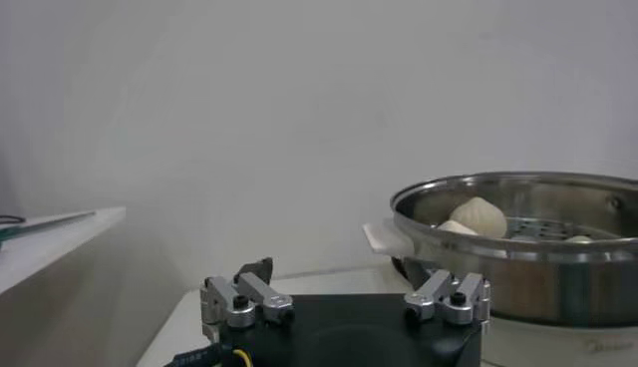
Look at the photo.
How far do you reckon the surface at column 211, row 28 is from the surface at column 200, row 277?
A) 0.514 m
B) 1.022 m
A)
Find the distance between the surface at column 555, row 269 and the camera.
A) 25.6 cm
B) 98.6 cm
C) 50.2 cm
A)
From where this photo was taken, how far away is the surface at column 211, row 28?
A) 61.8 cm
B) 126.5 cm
A)
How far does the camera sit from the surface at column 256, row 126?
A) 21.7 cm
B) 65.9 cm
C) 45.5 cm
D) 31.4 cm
B)
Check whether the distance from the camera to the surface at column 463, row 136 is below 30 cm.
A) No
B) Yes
A)
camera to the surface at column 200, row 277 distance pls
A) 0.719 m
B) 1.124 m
A)
